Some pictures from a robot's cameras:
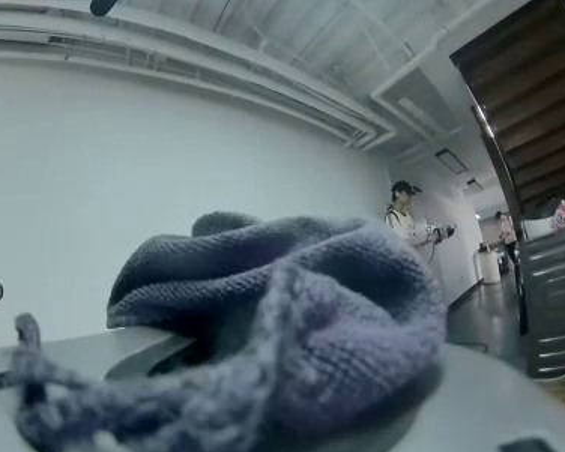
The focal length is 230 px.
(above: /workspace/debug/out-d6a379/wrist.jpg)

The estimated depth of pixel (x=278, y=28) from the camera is 1.3 metres.
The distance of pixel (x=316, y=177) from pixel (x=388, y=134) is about 1.1 metres.
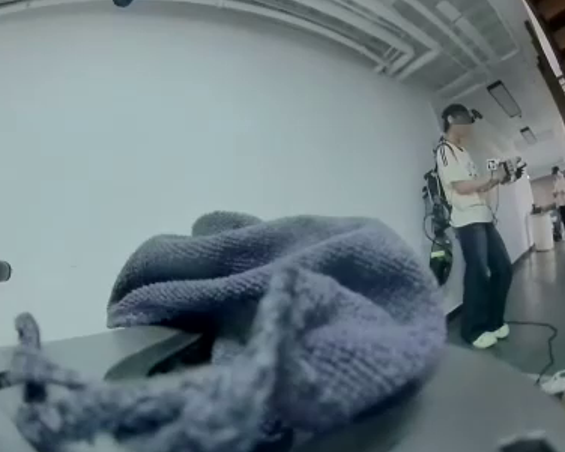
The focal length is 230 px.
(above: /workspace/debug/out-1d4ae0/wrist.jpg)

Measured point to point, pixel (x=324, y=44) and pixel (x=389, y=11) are 0.6 metres apart.
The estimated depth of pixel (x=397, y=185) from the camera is 1.5 metres.
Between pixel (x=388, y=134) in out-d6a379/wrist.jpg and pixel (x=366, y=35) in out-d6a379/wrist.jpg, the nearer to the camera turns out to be pixel (x=366, y=35) in out-d6a379/wrist.jpg.
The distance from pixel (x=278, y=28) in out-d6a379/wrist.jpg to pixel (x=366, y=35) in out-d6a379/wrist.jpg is 0.7 metres.
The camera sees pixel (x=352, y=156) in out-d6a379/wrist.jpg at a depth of 2.5 metres.
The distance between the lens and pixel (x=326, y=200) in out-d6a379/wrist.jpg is 2.0 metres.
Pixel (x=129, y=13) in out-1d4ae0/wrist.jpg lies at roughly 0.8 metres from the camera.
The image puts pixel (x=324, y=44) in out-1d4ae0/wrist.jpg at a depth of 1.5 metres.
